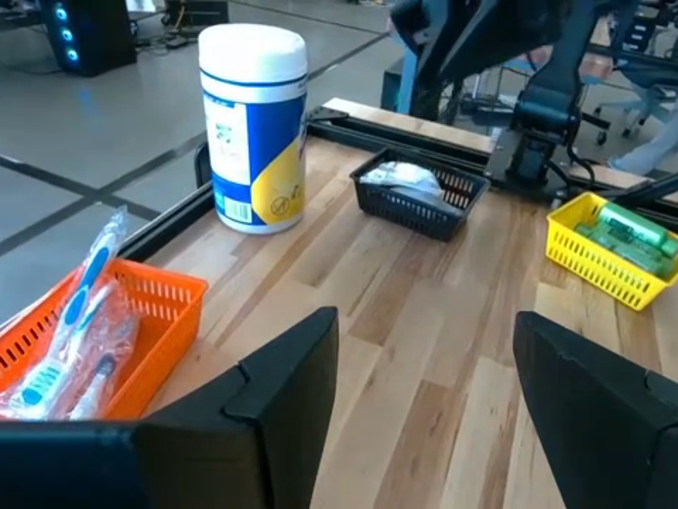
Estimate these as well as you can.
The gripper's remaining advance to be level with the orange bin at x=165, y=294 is 0.281 m.
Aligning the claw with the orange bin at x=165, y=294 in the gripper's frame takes 0.213 m left and 0.117 m down.
